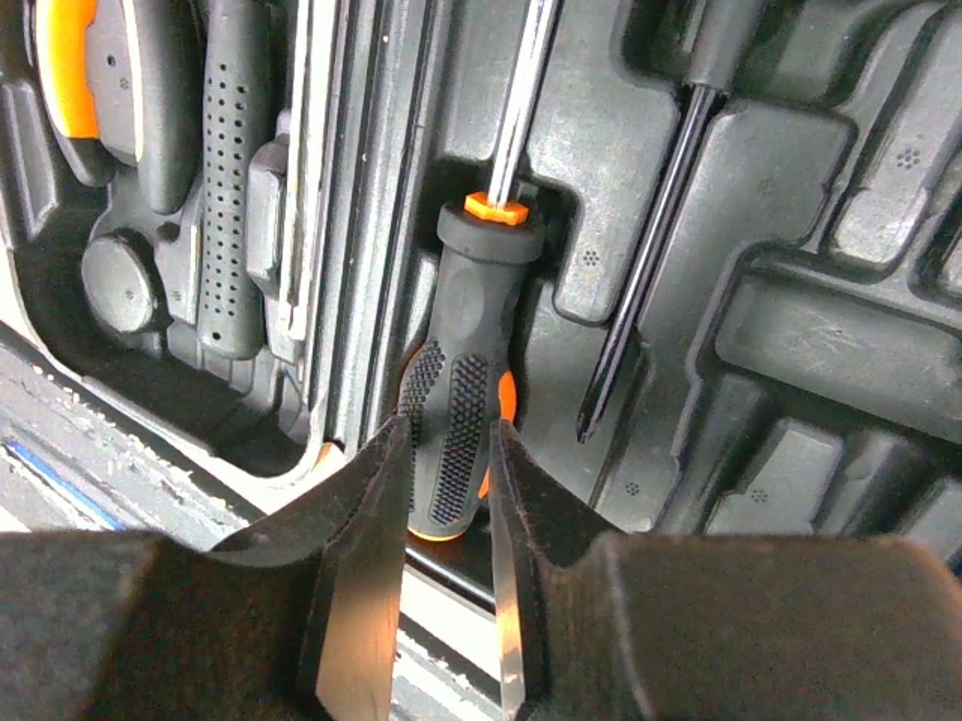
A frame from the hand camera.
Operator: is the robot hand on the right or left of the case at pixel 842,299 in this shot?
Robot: Left
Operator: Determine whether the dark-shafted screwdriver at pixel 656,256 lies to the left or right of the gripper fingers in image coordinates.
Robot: Right
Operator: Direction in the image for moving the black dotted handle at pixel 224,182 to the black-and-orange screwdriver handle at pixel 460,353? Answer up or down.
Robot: Down
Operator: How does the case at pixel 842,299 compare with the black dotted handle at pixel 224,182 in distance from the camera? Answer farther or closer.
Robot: Closer
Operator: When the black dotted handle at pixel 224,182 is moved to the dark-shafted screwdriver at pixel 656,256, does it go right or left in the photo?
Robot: Right
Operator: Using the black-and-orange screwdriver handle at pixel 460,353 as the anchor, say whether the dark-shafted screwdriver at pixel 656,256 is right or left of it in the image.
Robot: Right
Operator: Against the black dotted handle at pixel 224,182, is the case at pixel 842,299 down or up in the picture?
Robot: Down
